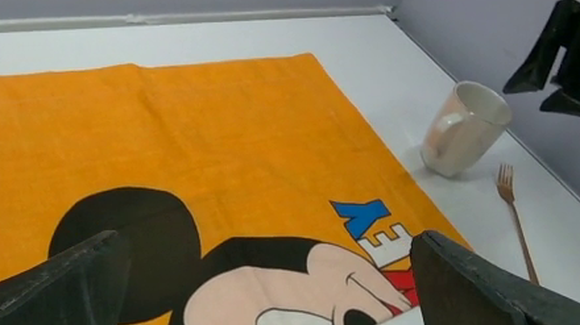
Question: Quick check: width of the white mug located at (475, 116) in centimetres? Number only.
Answer: 7.9

Question: Estimate the distance between the camera and the white mug located at (475, 116). Give it in centimetres. Number only.
Answer: 62.4

Question: What size is the white mug located at (475, 116) along its longest edge in centimetres? Number only.
Answer: 12.8

Question: Checking: how far is the cloth located at (269, 215) from my camera right now in centimetres? Number only.
Answer: 55.4

